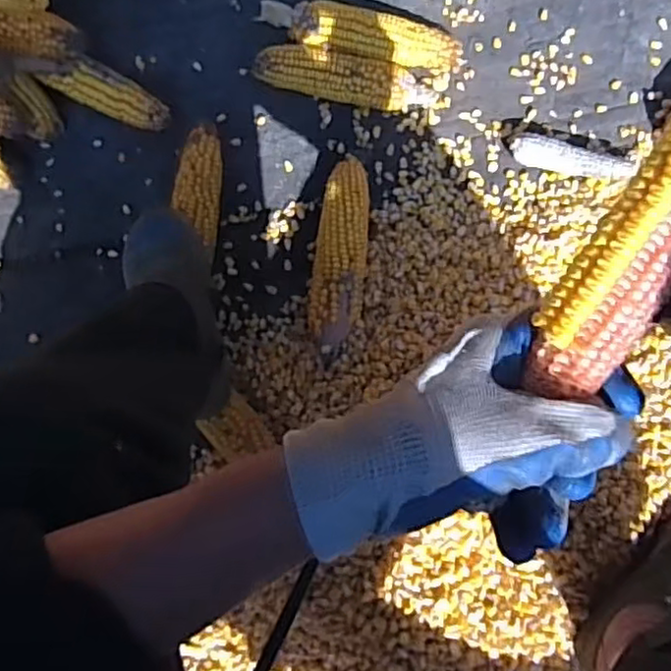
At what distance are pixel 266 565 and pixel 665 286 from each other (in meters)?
0.186

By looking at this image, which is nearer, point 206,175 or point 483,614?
point 483,614

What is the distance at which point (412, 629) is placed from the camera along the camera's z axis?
0.648 m

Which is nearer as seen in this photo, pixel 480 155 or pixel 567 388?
pixel 567 388

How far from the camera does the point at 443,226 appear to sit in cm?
73.4

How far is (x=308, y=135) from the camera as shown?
0.767m

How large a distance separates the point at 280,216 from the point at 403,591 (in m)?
0.419

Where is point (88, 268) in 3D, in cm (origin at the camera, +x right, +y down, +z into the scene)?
(-29.7, -8.4, 79.9)

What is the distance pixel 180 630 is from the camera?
0.248 meters

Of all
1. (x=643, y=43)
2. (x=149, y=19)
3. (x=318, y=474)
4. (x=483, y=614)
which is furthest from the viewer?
(x=149, y=19)

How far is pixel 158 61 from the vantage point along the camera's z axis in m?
0.794

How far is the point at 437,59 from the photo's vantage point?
0.714 meters

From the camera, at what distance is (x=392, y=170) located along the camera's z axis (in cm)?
75.4

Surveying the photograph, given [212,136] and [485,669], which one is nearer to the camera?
[485,669]

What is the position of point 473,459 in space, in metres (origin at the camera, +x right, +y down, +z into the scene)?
(0.048, 0.042, 0.234)

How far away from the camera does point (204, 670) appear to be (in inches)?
30.11

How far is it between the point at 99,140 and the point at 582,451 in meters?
0.739

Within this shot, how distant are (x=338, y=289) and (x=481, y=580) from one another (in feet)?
1.030

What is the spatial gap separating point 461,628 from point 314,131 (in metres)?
0.547

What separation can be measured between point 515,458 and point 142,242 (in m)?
0.561

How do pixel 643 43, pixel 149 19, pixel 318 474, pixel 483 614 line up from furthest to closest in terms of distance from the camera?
pixel 149 19, pixel 643 43, pixel 483 614, pixel 318 474

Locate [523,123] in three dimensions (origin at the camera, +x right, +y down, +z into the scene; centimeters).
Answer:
(22.0, -25.0, 73.2)

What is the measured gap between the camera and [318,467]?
0.783ft
